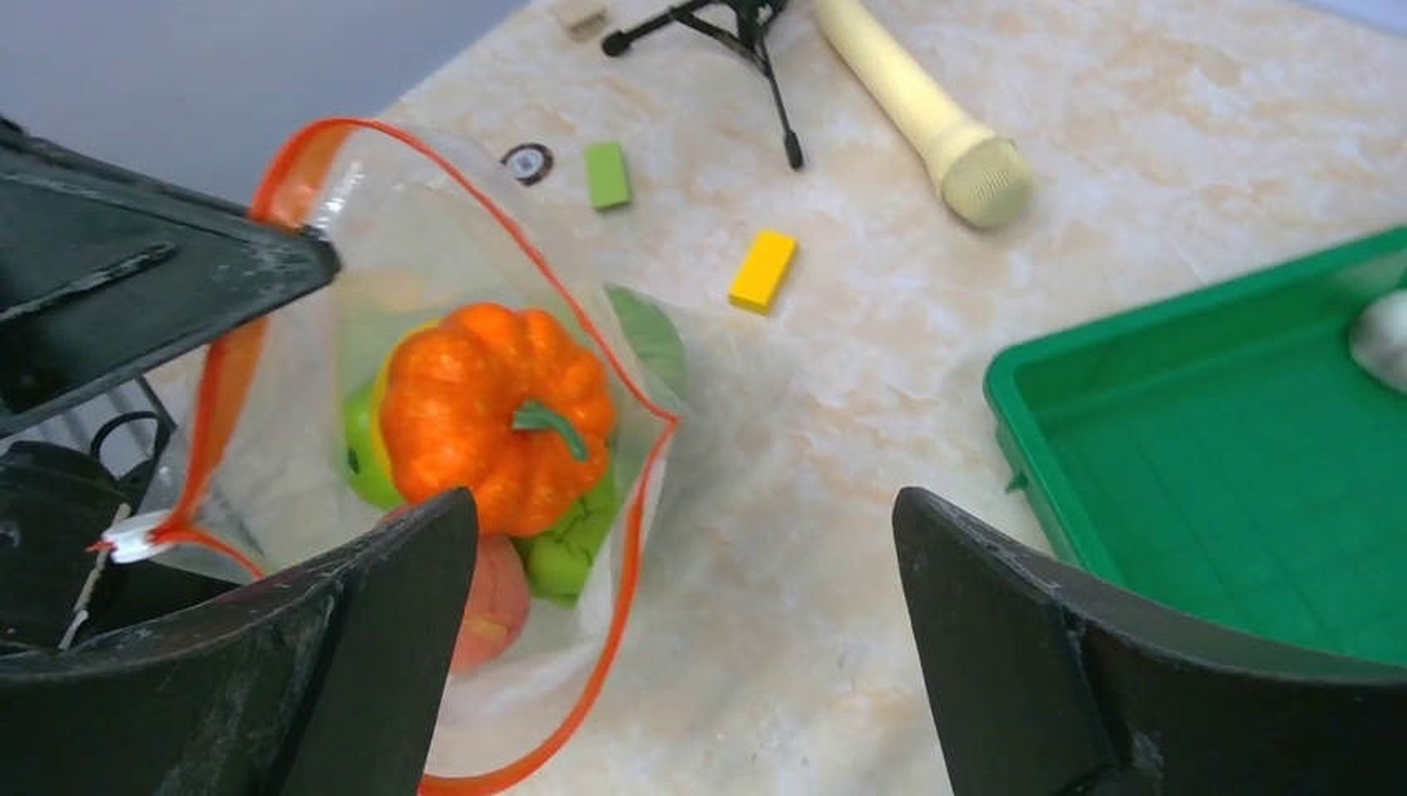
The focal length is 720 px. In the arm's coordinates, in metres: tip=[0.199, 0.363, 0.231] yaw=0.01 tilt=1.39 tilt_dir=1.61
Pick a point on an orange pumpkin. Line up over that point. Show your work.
Orange pumpkin: at (493, 410)
Where the gripper would land: (760, 673)
Offset right in the picture ≈ -0.072 m
Offset up in the picture ≈ 0.058 m
Picture right, in the arm's axes = (cos(yaw), sin(yaw)) = (cos(0.01), sin(0.01)) = (1.000, 0.010)
Picture up, in the arm's axes = (-sin(yaw), cos(yaw)) = (-0.010, 1.000)
Move = offset right * picture right + offset up * picture up = -0.072 * (1.000, 0.010) + 0.058 * (-0.010, 1.000) = (-0.073, 0.057) m
New position = tip + move = (0.199, 0.363) + (-0.073, 0.057) = (0.126, 0.420) m
Distance to move = sqrt((-0.073)^2 + 0.057^2) = 0.093 m
Lined up to begin with (within 0.02 m)? 0.093 >= 0.02, so no
